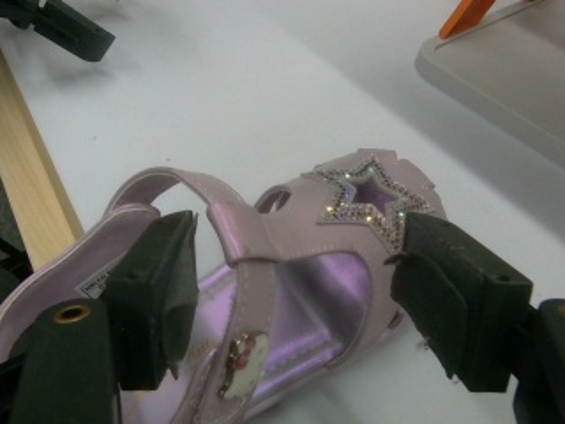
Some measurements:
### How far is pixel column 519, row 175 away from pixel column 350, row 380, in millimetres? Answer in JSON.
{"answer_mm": 151}

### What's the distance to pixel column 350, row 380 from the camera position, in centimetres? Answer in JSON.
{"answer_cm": 14.7}

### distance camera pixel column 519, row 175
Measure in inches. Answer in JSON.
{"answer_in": 8.5}

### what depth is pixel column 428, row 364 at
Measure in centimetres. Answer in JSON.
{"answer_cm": 15.2}

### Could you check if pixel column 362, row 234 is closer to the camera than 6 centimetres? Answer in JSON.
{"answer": false}

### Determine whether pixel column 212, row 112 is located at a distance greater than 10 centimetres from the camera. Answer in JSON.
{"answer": true}

